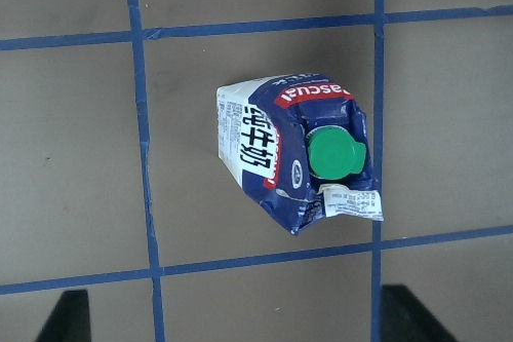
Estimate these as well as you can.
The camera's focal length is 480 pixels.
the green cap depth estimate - 284 millimeters
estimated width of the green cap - 35 millimeters
